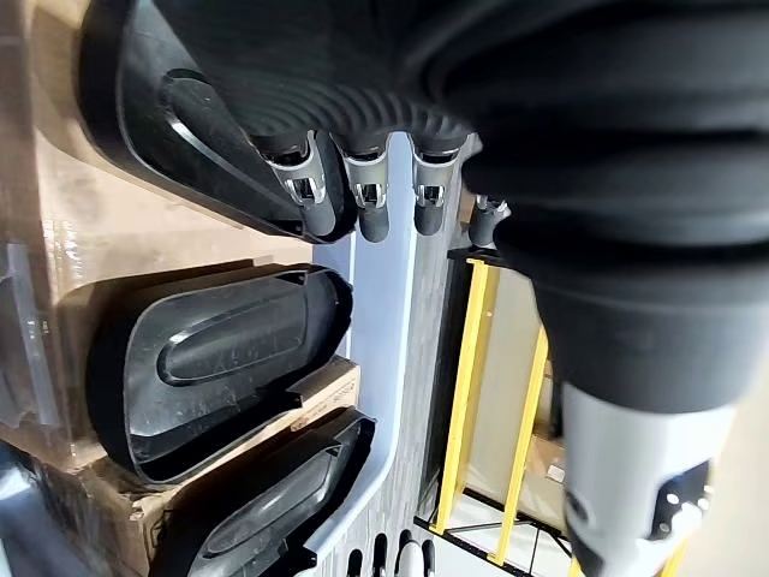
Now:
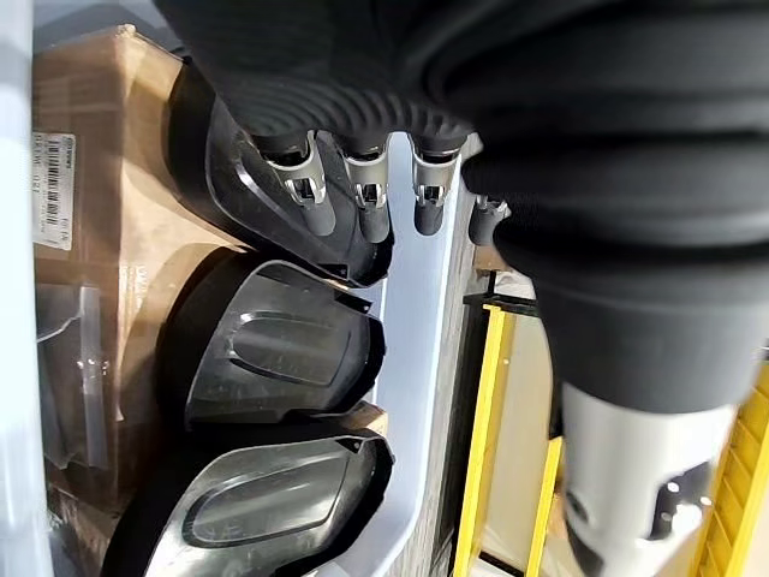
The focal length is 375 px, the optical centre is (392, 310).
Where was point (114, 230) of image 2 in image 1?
[32, 180]
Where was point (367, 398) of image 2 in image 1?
[338, 352]
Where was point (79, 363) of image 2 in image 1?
[18, 323]
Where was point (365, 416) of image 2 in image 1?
[337, 369]
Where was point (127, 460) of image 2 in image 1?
[80, 419]
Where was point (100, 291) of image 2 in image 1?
[27, 248]
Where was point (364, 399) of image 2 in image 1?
[336, 354]
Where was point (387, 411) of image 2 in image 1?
[359, 364]
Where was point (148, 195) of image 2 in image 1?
[65, 140]
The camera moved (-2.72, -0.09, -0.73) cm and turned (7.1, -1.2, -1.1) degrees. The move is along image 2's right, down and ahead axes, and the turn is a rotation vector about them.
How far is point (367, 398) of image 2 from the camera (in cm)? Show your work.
Same point in image 1: (338, 352)
Lens distortion: small
Without the rotation = (338, 352) rotated by (-7.1, 1.2, 1.1) degrees = (344, 399)
Disparity in x = 344 − 367 = -23 px
Pixels from centre = 344 − 392 = -48 px
Depth = (focal length × move right − pixels from centre × move ahead) ÷ disparity = (375 × (-2.72) − (-48) × (-0.73)) ÷ (-23) = (-1020 − 35.04) ÷ (-23) = -1055.04 ÷ (-23) = 45.9 cm
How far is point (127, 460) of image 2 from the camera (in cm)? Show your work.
Same point in image 1: (80, 419)
Lens distortion: small
Without the rotation = (80, 419) rotated by (-7.1, 1.2, 1.1) degrees = (77, 463)
Disparity in x = 77 − 127 = -50 px
Pixels from centre = 77 − 392 = -315 px
Depth = (focal length × move right − pixels from centre × move ahead) ÷ disparity = (375 × (-2.72) − (-315) × (-0.73)) ÷ (-50) = (-1020 − 229.95) ÷ (-50) = -1249.95 ÷ (-50) = 25.0 cm
